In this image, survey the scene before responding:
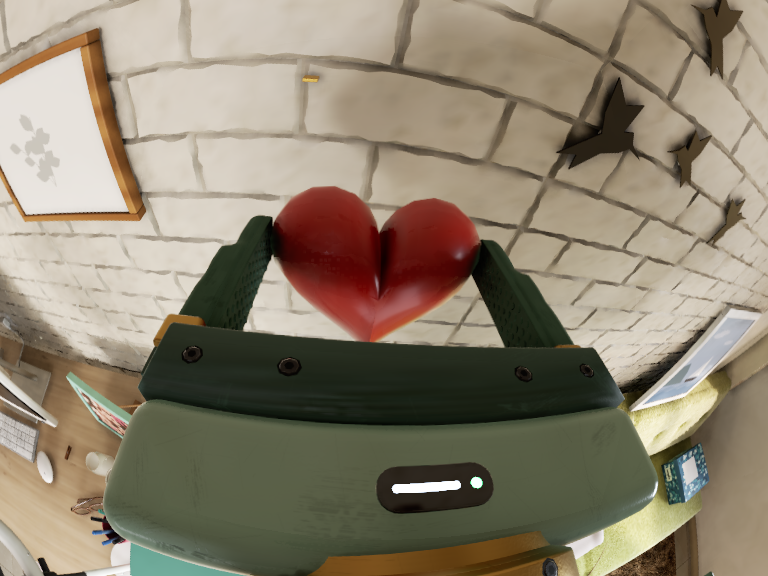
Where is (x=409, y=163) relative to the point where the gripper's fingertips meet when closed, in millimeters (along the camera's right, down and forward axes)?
(27, -95, 131)

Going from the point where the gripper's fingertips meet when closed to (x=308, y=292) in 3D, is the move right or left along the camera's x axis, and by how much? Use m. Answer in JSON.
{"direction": "left", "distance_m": 0.030}

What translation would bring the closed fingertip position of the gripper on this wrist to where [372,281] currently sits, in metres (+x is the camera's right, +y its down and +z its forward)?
(-0.002, 0.018, -0.020)

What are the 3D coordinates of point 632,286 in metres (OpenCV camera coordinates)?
(0.441, -0.003, 0.450)

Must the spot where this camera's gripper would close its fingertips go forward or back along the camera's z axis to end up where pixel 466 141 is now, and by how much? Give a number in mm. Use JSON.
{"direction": "forward", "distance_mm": 110}

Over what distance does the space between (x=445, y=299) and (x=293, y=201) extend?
8.2 cm

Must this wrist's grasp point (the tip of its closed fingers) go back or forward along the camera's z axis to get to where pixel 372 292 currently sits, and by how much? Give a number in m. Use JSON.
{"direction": "back", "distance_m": 0.018}

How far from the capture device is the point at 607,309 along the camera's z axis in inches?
19.85

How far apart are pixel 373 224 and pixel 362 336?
53mm

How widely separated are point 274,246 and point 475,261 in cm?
9.3

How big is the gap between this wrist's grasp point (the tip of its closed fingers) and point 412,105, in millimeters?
157

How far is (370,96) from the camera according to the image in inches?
9.01

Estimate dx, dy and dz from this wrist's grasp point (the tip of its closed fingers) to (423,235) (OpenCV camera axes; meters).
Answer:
(0.019, 0.000, -0.022)

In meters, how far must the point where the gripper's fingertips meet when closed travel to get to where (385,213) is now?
0.189

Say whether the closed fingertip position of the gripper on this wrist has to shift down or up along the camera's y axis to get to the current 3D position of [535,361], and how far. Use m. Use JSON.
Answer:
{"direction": "down", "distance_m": 0.039}

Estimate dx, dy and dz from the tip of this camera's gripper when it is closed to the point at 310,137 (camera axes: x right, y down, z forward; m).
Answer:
(-0.063, -0.114, 0.109)

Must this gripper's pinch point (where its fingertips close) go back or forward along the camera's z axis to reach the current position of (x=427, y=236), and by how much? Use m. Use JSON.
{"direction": "back", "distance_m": 0.022}

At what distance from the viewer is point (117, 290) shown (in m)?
0.423

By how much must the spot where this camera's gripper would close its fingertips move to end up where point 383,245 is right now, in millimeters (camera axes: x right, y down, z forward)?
(3, 3, -13)

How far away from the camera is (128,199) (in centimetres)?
26.3
